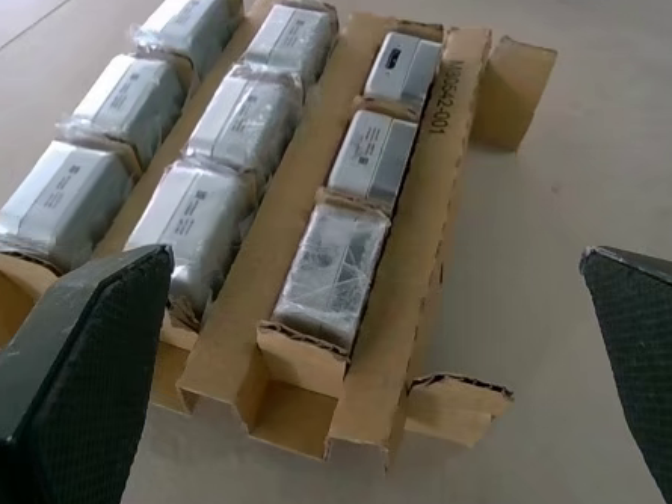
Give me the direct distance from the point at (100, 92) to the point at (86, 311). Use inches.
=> 6.0 inches
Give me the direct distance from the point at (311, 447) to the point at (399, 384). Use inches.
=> 1.5 inches
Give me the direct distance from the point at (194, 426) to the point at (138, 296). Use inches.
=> 4.0 inches
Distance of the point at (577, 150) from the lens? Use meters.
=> 0.246 meters
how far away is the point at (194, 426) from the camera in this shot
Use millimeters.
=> 174 millimeters
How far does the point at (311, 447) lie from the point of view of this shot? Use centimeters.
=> 17.1 centimeters
